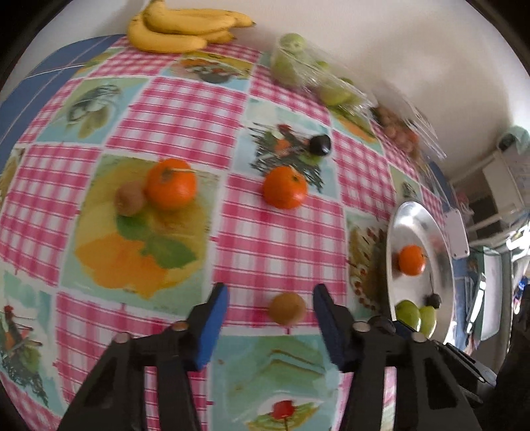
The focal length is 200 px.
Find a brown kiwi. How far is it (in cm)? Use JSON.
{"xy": [286, 308], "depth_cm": 13.2}
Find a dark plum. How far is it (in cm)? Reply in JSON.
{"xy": [320, 145], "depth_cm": 20.6}
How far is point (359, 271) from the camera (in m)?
0.195
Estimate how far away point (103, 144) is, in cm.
12.8
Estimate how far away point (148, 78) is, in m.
0.165
